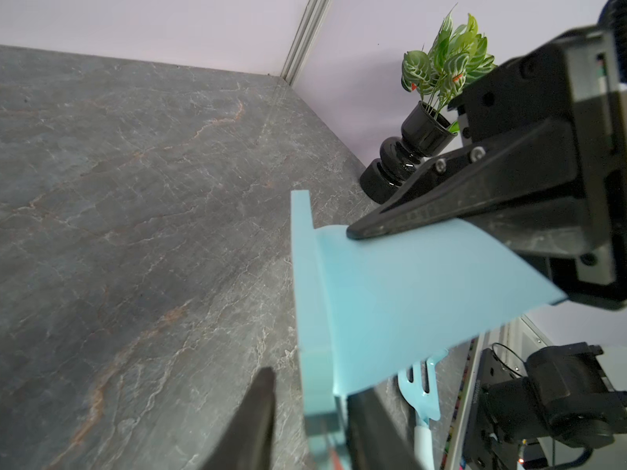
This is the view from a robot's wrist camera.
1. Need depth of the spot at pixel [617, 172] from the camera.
Maybe 0.09 m.
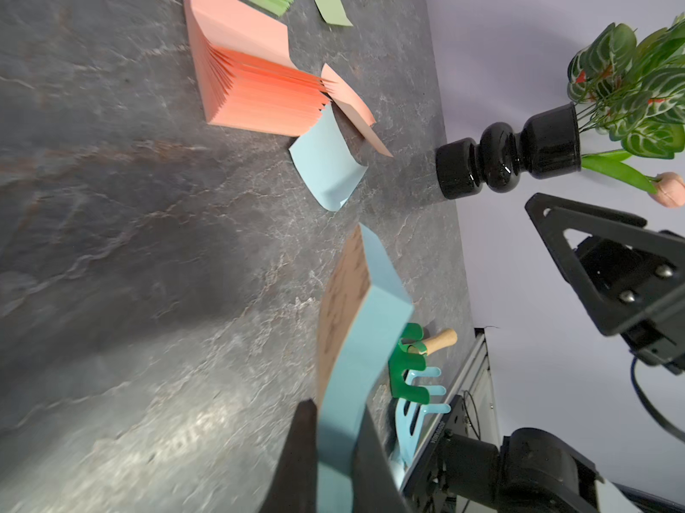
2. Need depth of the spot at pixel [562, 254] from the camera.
Maybe 0.18 m.
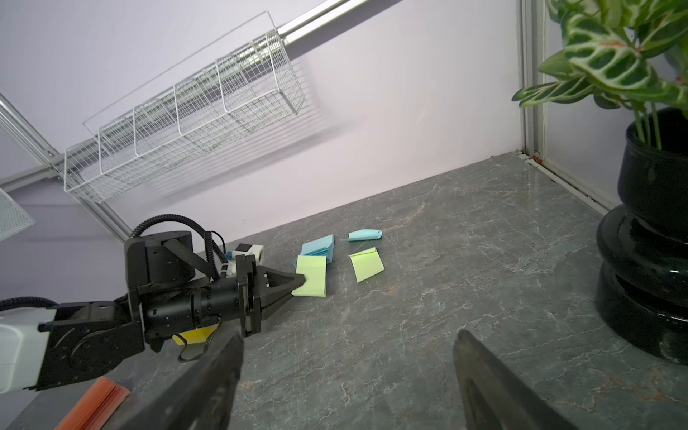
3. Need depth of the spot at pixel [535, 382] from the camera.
Maybe 0.23 m.
